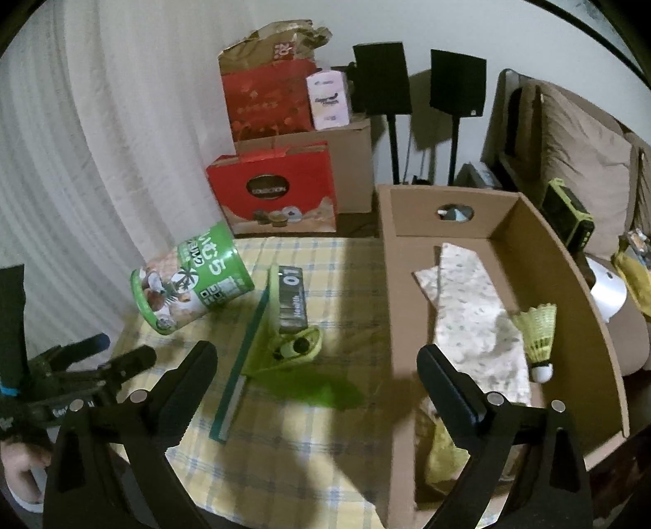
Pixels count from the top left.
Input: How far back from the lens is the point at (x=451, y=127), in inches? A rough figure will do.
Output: 32
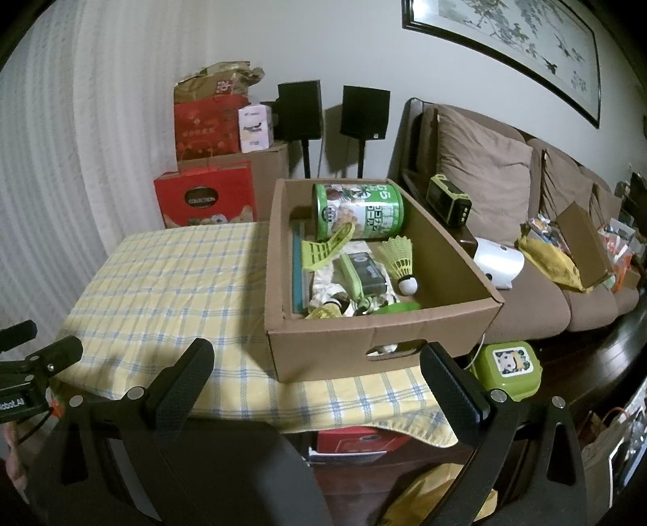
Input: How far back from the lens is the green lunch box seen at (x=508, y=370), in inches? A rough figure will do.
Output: 20
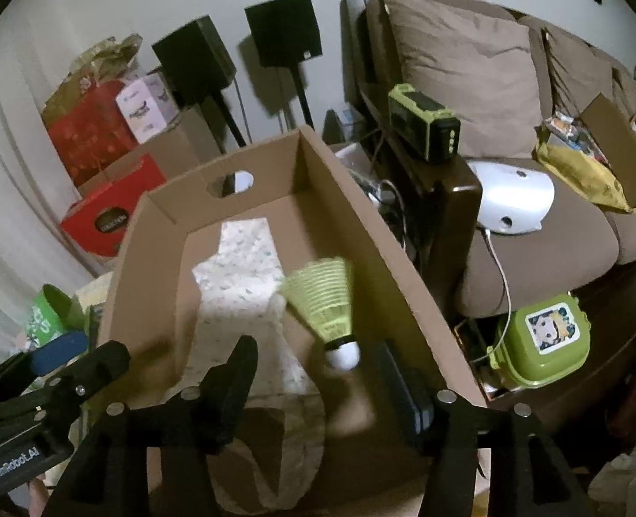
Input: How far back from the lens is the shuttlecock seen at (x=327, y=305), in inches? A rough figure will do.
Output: 8
